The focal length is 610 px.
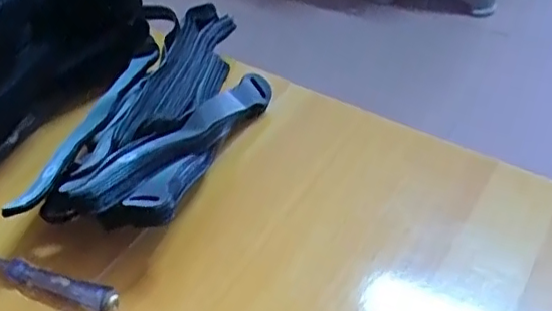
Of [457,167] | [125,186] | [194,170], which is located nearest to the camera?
[125,186]

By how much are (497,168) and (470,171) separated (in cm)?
1.9

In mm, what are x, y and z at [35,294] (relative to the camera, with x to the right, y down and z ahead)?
(-148, 86, 370)

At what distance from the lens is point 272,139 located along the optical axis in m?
0.486

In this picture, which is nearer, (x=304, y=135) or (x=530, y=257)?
(x=530, y=257)

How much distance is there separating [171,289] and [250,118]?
0.166 m

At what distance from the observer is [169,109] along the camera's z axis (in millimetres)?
442

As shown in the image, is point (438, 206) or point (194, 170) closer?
point (194, 170)

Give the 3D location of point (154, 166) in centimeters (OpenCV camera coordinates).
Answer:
(-7.8, 0.7, 38.5)

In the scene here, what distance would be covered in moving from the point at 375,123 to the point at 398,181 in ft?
0.157

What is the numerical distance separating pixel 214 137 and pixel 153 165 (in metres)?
0.061

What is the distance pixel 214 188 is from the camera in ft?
1.497

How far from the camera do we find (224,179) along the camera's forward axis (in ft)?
1.526

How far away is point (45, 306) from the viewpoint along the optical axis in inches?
14.36

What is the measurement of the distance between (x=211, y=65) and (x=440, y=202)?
0.214 meters

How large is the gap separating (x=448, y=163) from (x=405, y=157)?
3.2cm

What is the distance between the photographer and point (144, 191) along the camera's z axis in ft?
1.213

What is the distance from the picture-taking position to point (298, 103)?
492 millimetres

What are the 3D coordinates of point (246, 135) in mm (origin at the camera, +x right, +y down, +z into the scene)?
(-24, -16, 489)

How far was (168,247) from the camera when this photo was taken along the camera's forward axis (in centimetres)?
41.2

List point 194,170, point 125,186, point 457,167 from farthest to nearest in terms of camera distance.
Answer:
point 457,167 → point 194,170 → point 125,186

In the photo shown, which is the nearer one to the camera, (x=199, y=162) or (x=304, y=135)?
(x=199, y=162)

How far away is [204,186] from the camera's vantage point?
0.451m
